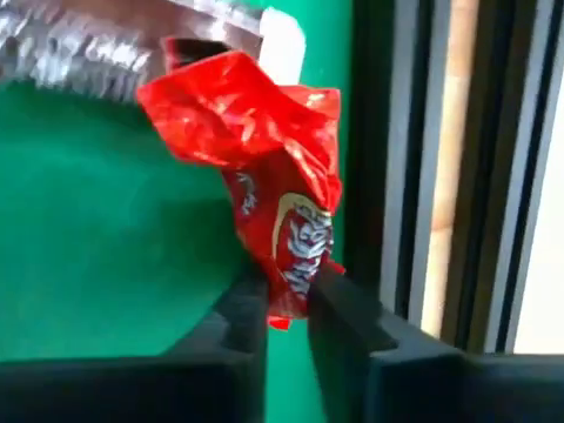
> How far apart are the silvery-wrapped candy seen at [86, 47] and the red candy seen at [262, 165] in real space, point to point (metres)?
0.041 m
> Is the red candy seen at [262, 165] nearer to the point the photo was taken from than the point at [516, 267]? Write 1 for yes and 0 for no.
1
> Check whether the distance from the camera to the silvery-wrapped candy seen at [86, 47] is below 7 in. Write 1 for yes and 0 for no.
1
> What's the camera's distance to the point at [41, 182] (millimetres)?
77 mm
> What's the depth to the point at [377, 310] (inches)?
3.0 in
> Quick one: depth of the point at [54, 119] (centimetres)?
7.6 cm
